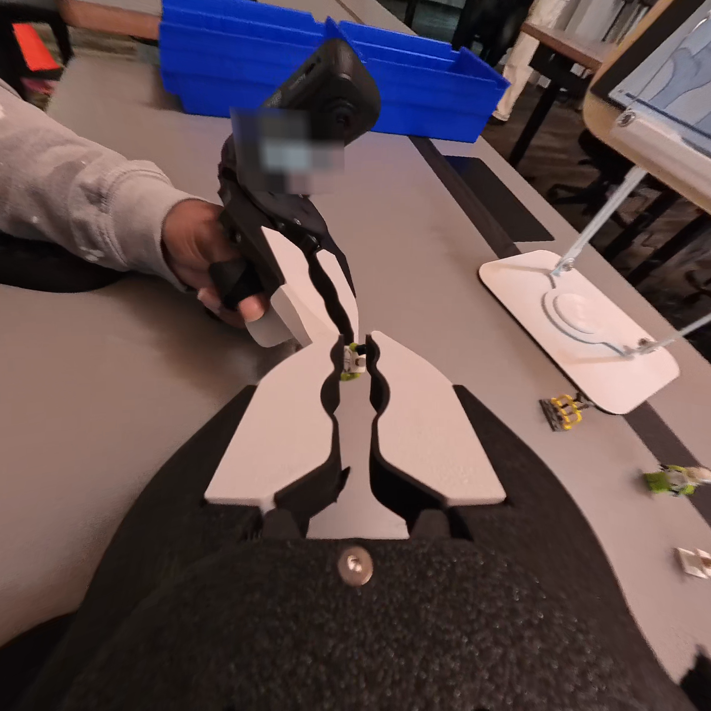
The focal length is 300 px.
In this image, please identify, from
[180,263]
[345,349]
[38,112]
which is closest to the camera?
[345,349]

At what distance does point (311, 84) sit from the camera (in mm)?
157

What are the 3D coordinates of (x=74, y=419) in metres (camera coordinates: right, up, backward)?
(-0.195, -0.044, -0.208)

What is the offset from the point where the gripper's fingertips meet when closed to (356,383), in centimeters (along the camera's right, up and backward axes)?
(0.1, -3.3, -12.2)

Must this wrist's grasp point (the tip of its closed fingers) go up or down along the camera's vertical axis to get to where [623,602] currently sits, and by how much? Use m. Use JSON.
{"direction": "down", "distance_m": 0.049}

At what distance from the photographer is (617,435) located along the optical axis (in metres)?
0.289

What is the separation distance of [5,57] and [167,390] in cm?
85.3

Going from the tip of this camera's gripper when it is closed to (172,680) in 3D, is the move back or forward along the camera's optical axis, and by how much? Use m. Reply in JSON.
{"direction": "back", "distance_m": 0.106}

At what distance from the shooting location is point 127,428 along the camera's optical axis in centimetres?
21.1

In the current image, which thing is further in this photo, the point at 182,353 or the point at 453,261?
the point at 453,261

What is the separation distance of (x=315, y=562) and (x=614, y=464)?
0.334m

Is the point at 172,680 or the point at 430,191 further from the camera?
the point at 430,191

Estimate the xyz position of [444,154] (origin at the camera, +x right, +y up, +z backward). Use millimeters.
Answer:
(171, 386, -572)

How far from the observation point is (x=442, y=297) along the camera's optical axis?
13.75 inches

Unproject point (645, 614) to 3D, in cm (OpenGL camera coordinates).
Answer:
(20.3, -18.2, -20.9)

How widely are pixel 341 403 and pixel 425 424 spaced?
17.6 centimetres

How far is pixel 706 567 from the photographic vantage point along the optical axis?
0.731 feet

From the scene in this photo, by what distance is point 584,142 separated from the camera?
182.5 cm

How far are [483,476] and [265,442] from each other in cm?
5.3

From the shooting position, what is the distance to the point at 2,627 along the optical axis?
0.493 ft

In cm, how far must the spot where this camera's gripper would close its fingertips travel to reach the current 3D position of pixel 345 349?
1.6

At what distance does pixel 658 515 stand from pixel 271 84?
0.707 meters

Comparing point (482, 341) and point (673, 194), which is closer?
point (482, 341)

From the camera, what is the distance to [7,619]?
0.152 meters

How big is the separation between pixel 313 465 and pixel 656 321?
0.538 m

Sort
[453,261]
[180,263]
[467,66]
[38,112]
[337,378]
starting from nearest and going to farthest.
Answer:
[337,378] < [180,263] < [38,112] < [453,261] < [467,66]

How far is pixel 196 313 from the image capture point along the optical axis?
0.905 feet
